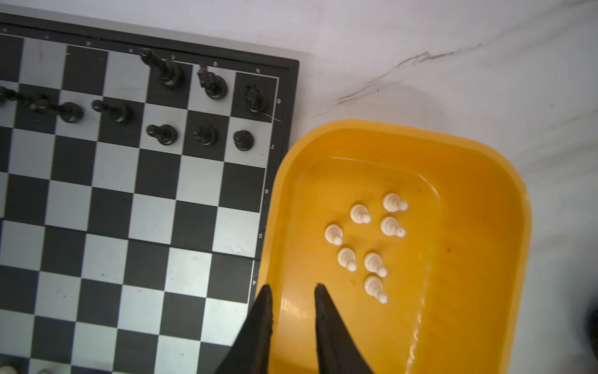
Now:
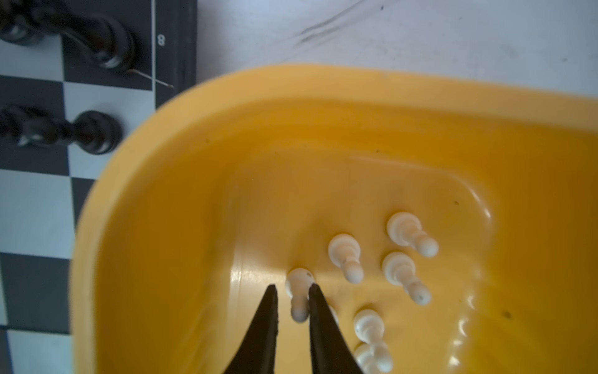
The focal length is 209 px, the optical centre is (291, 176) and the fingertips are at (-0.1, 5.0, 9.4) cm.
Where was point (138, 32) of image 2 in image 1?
[268, 97]
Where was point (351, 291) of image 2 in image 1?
[362, 240]
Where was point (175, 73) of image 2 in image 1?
[284, 116]
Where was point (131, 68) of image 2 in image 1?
[262, 112]
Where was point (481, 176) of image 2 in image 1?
[431, 174]
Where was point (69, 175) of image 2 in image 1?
[223, 161]
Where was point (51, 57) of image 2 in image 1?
[226, 105]
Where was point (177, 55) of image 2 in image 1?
[286, 109]
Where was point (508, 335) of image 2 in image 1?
[451, 262]
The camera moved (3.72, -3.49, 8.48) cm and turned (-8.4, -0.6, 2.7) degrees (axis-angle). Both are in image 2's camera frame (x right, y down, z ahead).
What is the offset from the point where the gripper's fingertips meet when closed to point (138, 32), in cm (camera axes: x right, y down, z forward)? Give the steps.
In image 1: (268, 97)
Lens distortion: small
Without the rotation = (268, 97) rotated by (8.4, 0.6, -2.7) degrees = (264, 61)
Disparity in x = 264 − 138 = 126 px
Pixels from centre = 264 − 291 = -27 px
Depth = (focal length × move right − pixels from centre × move ahead) / disparity = (209 × 3.72 − (-27) × 8.48) / 126 = (777.48 − (-228.96)) / 126 = 1006.44 / 126 = 8.0 cm
Right of the camera ≈ -5.9 cm
Down from the camera ≈ -5.2 cm
Offset = (right, down, depth) − fingertips = (-5.9, -5.2, 8.0) − (-0.1, 5.0, 9.4) = (-5.8, -10.2, -1.4) cm
Is that point where the fingertips would close? no
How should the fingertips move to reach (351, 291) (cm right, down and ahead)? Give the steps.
In image 1: (362, 240)
Lens distortion: small
Without the rotation = (362, 240) rotated by (8.4, 0.6, -2.7) degrees = (364, 205)
Disparity in y = 205 − 291 = -86 px
Pixels from centre = 205 − 176 = 29 px
Depth = (focal length × move down − pixels from centre × move ahead) / disparity = (209 × (-3.49) − 29 × 8.48) / (-86) = (-729.41 − 245.92) / (-86) = -975.33 / (-86) = 11.3 cm
Right of the camera ≈ 3.3 cm
Down from the camera ≈ 5.8 cm
Offset = (right, down, depth) − fingertips = (3.3, 5.8, 11.3) − (-0.1, 5.0, 9.4) = (3.4, 0.8, 1.9) cm
Is that point where the fingertips would close? maybe
